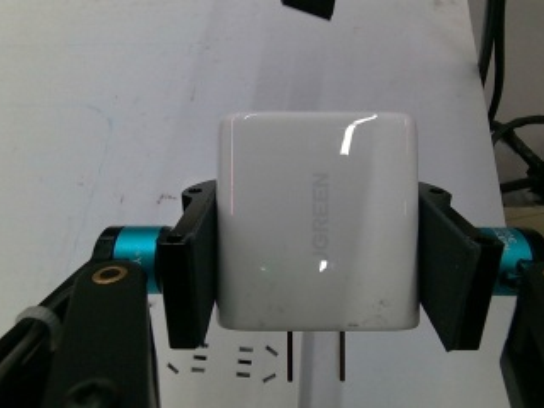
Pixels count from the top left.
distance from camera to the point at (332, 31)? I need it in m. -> ~0.331 m
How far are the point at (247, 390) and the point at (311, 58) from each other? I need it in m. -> ~0.262 m
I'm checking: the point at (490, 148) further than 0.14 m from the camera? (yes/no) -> Yes
